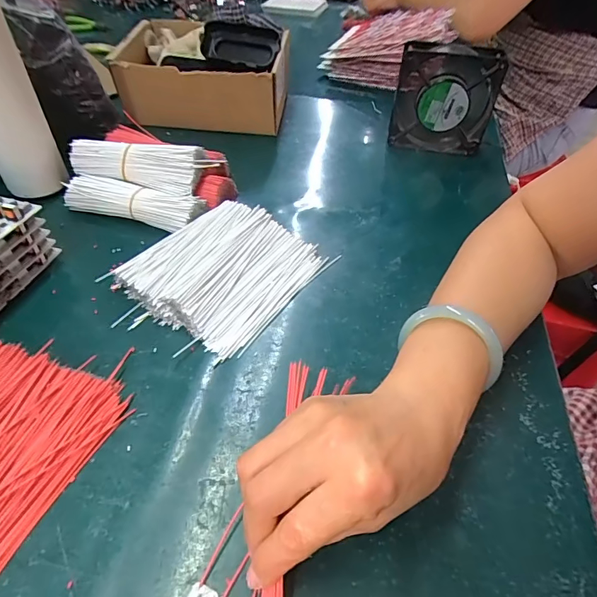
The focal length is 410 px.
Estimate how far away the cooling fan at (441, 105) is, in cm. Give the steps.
Edge pixels: (456, 40), (435, 152)
Actual size ≈ 14.6 cm
Size in pixels = sqrt((456 - 435)^2 + (152 - 40)^2) = 114 px
Distance from the camera = focal length * actual size / size in pixels = 410 * 14.6 / 114 = 52.5 cm
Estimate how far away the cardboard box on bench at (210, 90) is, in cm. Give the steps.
Edge pixels: (108, 63), (289, 78)
Actual size ≈ 25.8 cm
Size in pixels = sqrt((289 - 108)^2 + (78 - 63)^2) = 182 px
Distance from the camera = focal length * actual size / size in pixels = 410 * 25.8 / 182 = 58.1 cm
